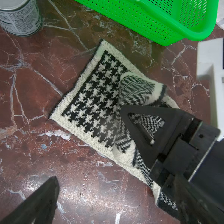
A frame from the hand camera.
Prompt: Relative to my fingertips, how far to the side is the tin can seen at column 15, row 15? In millimetres, please. Number only. Count right as positive.
Response: -152

Prompt: How far to go forward till I'm level with the tin can seen at column 15, row 15? In millimetres, please. Number only.
Response: 168

